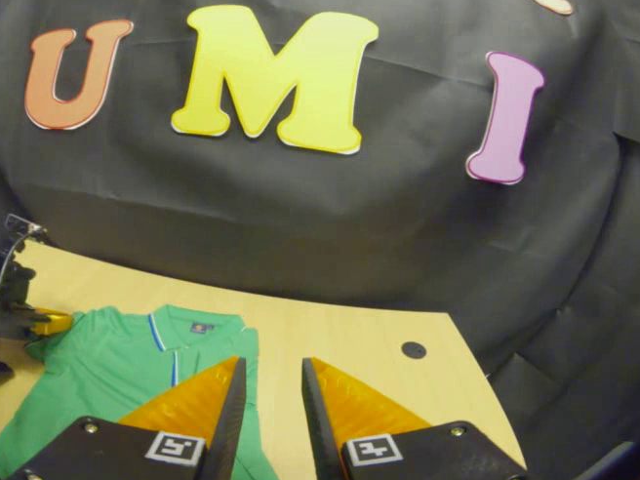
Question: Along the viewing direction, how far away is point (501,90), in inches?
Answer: 18.3 inches

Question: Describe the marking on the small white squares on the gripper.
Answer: Black and white square marker patterns.

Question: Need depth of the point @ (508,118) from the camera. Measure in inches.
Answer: 19.2 inches

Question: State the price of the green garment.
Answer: Can't tell from the photo.

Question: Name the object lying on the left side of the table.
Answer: It is a green polo shirt.

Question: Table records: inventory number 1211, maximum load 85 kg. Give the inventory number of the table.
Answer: 1211

